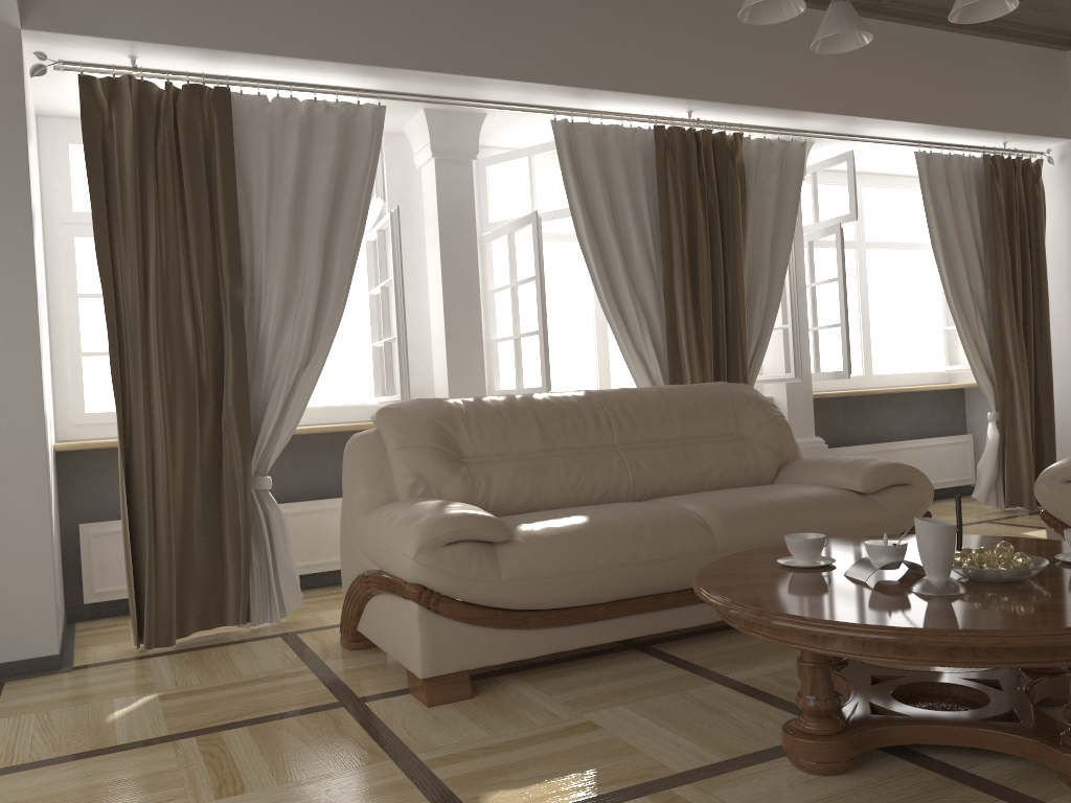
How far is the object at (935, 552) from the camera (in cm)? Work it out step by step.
Opposite edges: (939, 520), (939, 596)
Actual span ≈ 17.1 cm
Span in pixels = 596 − 520 = 76 px
Focal length ≈ 930 px
Distance = focal length × actual span / span in pixels = 930 × 17.1 / 76 = 209.3 cm
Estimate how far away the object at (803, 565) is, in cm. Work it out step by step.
Opposite edges: (777, 562), (835, 562)
Actual span ≈ 15.3 cm
Span in pixels = 835 − 777 = 58 px
Distance = focal length × actual span / span in pixels = 930 × 15.3 / 58 = 245.3 cm
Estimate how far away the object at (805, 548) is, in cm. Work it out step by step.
Opposite edges: (784, 538), (826, 538)
Actual span ≈ 11.1 cm
Span in pixels = 826 − 784 = 42 px
Distance = focal length × actual span / span in pixels = 930 × 11.1 / 42 = 245.8 cm
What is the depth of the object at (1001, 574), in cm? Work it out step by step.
Opposite edges: (954, 571), (1047, 559)
Actual span ≈ 21.7 cm
Span in pixels = √((1047 − 954)² + (571 − 559)²) = 94 px
Distance = focal length × actual span / span in pixels = 930 × 21.7 / 94 = 214.7 cm
